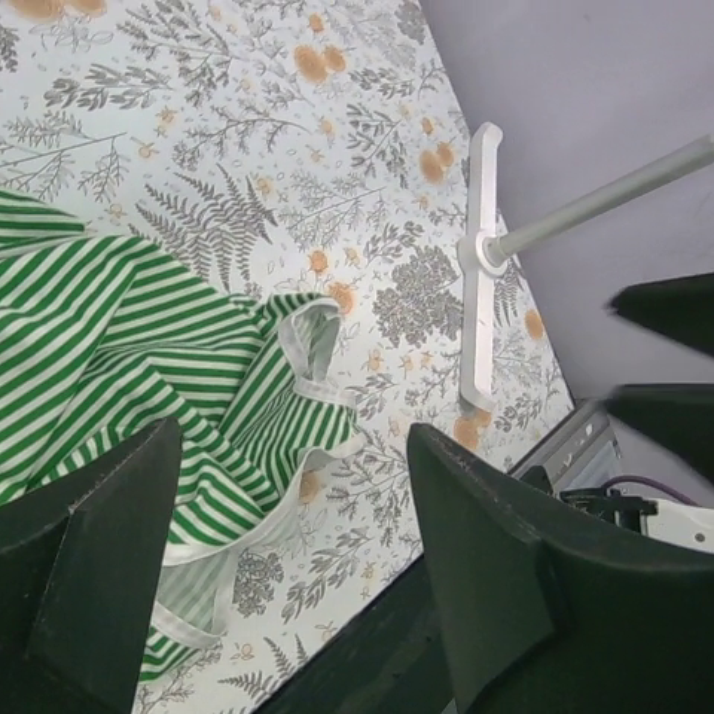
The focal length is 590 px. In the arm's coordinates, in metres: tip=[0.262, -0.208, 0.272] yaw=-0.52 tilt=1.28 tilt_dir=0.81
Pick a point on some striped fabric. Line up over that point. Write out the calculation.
Striped fabric: at (9, 342)
Going straight down, the gripper lands at: (22, 497)
Error right in the image ≈ -0.033 m
Error up in the image ≈ 0.071 m
Image right, in the arm's axes = (cos(yaw), sin(yaw)) = (cos(-0.52), sin(-0.52)) = (0.868, -0.497)
Image up, in the arm's axes = (-sin(yaw), cos(yaw)) = (0.497, 0.868)
Move = error right × image right + error up × image up = -0.033 × (0.868, -0.497) + 0.071 × (0.497, 0.868) = (0.007, 0.078) m
Target = tip + move = (0.262, -0.208) + (0.007, 0.078) = (0.269, -0.130) m
Distance to move = √(0.007² + 0.078²) = 0.078 m
Lined up before the move (within 0.02 m)? 0.078 ≥ 0.02, so no
